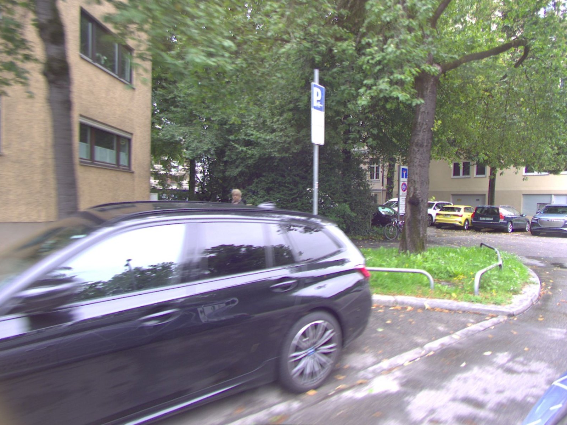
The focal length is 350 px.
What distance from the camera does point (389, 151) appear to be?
60.9 feet

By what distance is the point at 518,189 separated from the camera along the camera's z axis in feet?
89.8

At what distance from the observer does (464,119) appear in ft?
43.5

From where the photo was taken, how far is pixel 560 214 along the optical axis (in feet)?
55.1

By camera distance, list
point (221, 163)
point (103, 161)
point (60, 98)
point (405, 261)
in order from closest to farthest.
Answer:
point (60, 98) < point (405, 261) < point (103, 161) < point (221, 163)

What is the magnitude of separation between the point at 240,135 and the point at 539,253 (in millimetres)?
10566

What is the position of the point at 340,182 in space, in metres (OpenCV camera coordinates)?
(2.16, -1.10, 13.49)

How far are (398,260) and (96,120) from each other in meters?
8.97

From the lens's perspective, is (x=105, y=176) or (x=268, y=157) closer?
(x=105, y=176)

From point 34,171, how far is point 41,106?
4.82ft

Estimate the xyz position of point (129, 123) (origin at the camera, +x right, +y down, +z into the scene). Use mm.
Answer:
(-5166, -2885, 11734)

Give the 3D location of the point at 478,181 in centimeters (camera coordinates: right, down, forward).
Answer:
(1642, -249, 2959)

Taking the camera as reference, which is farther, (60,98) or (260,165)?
(260,165)

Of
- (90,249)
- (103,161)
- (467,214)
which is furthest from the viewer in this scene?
(467,214)

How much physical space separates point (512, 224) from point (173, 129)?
17.7 meters

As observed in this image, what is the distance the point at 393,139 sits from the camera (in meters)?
15.9

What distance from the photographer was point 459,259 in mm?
6856

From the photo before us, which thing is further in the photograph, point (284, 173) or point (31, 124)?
point (284, 173)

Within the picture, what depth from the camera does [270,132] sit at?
39.3ft

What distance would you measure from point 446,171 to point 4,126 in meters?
31.8

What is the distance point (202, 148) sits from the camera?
44.7 ft

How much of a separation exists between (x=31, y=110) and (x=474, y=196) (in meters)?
31.2

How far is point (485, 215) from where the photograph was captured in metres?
19.3
